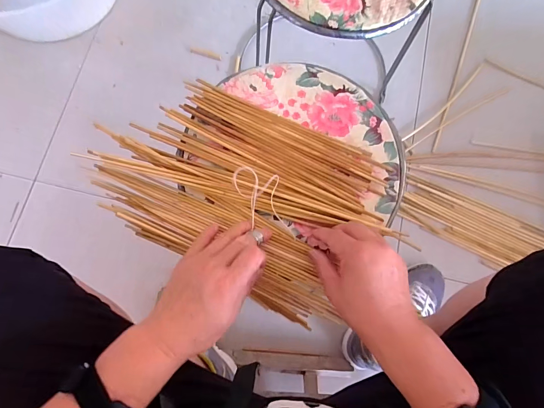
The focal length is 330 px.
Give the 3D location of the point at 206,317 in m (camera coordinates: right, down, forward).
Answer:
(-0.059, 0.102, 0.296)

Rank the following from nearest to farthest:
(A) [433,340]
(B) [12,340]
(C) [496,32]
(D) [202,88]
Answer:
(A) [433,340] → (B) [12,340] → (D) [202,88] → (C) [496,32]

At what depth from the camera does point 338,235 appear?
13.53 inches

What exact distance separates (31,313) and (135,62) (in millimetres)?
670

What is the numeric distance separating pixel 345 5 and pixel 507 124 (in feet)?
1.871

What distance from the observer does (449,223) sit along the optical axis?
2.390 feet

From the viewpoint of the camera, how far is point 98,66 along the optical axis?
0.781 meters

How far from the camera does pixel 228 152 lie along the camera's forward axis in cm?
41.2

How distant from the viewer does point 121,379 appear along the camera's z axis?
27.1 centimetres

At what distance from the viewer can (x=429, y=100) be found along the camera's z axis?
0.793 meters

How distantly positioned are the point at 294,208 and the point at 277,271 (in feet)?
0.254

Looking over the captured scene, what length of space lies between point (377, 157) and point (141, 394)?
361 mm

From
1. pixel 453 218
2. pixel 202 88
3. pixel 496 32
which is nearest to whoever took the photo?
pixel 202 88

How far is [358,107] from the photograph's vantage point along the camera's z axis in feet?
1.434

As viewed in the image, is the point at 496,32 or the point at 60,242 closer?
the point at 60,242

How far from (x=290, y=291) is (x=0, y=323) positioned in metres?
0.298

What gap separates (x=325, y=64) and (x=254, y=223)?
60.0cm

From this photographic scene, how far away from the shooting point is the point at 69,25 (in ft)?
2.481

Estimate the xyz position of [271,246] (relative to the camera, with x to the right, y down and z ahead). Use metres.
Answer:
(0.000, 0.050, 0.382)

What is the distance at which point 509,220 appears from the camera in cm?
71.8

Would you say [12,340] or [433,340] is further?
[12,340]

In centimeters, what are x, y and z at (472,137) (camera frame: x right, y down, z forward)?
(47.6, -15.9, 79.1)

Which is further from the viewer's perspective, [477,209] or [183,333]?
[477,209]
